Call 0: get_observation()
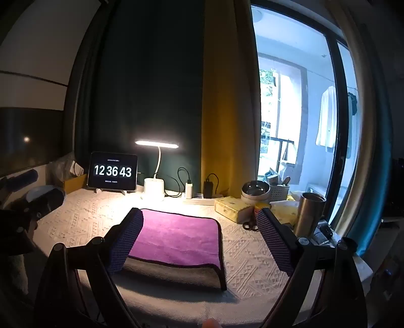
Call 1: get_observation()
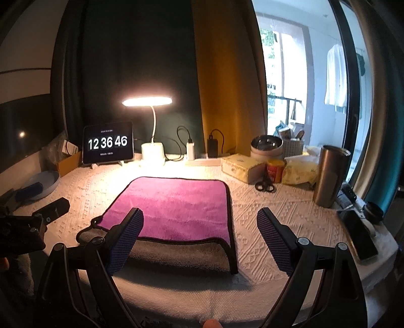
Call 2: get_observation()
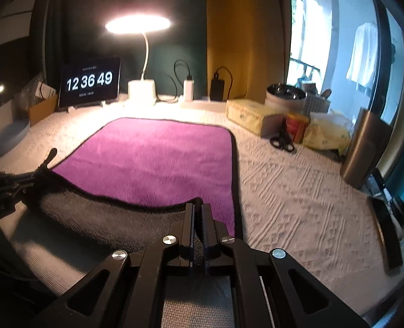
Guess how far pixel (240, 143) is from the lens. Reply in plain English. The z-distance from the camera to pixel (240, 143) is 317 millimetres.
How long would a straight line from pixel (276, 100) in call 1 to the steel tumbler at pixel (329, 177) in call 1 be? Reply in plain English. The real-world distance between pixel (276, 100) in call 1 and the steel tumbler at pixel (329, 177) in call 1 is approximately 2210 millimetres.
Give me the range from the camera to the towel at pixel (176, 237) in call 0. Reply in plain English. The towel at pixel (176, 237) in call 0 lies at roughly 409 millimetres from the camera.
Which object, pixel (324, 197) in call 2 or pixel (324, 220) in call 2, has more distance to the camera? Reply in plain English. Measured from the camera, the farther of pixel (324, 197) in call 2 and pixel (324, 220) in call 2 is pixel (324, 197) in call 2.
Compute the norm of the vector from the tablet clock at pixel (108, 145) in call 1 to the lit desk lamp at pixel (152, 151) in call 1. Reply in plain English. Taking depth into account, the tablet clock at pixel (108, 145) in call 1 and the lit desk lamp at pixel (152, 151) in call 1 are 211 millimetres apart.
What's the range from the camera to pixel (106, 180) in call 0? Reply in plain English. The camera depth at pixel (106, 180) in call 0 is 636 millimetres.
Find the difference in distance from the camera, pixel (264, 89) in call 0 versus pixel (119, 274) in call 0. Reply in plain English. The depth of pixel (264, 89) in call 0 minus the depth of pixel (119, 274) in call 0 comes out to 1924 millimetres.
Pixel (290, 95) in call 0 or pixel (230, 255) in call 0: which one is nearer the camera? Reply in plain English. Comparing pixel (290, 95) in call 0 and pixel (230, 255) in call 0, the smaller distance from the camera belongs to pixel (230, 255) in call 0.
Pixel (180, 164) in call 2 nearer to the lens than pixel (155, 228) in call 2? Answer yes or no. no
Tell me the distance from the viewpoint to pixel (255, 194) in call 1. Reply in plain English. Pixel (255, 194) in call 1 sits 403 millimetres from the camera.
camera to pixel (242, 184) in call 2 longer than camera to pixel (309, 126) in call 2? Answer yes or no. no
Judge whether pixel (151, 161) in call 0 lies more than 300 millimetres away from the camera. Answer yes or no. yes
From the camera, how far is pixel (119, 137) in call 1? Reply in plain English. The estimated depth of pixel (119, 137) in call 1 from the camera is 614 millimetres.
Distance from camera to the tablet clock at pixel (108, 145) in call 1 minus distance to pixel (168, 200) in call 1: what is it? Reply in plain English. The extra depth of the tablet clock at pixel (108, 145) in call 1 over pixel (168, 200) in call 1 is 215 millimetres.
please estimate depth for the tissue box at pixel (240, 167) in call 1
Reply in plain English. The tissue box at pixel (240, 167) in call 1 appears at a camera distance of 462 millimetres.
